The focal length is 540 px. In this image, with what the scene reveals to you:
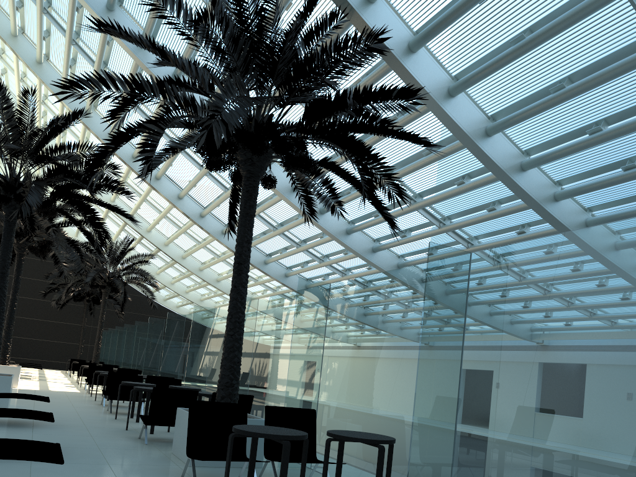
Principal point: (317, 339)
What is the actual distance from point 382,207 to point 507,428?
16.9 ft

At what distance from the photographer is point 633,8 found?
641cm

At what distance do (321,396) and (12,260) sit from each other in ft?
48.8

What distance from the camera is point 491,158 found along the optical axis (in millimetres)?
9244

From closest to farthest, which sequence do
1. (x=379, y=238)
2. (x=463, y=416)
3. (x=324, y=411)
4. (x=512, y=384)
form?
1. (x=512, y=384)
2. (x=463, y=416)
3. (x=324, y=411)
4. (x=379, y=238)

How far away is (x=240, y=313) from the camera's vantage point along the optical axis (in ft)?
25.1

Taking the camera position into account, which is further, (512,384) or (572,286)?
(512,384)

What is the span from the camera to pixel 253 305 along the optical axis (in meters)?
10.2

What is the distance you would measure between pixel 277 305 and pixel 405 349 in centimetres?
390

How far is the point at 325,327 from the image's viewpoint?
772 cm

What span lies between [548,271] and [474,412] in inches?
55.6

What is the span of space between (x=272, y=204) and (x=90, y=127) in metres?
7.12

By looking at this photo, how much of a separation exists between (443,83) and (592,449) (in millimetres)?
6957

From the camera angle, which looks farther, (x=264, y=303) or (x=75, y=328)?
(x=75, y=328)

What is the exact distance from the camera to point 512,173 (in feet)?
31.1

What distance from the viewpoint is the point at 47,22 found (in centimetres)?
1535

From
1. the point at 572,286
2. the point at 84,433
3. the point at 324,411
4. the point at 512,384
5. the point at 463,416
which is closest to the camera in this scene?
the point at 572,286

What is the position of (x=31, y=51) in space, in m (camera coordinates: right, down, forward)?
(-8.91, -8.96, 16.87)

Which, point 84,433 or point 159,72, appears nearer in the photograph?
point 84,433

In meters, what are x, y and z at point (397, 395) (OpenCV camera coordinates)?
(0.88, 0.62, 6.02)

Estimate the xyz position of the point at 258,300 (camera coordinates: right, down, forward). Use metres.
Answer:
(-1.13, -0.74, 10.28)

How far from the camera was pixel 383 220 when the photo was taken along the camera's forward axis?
13438mm

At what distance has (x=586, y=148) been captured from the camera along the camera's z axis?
335 inches
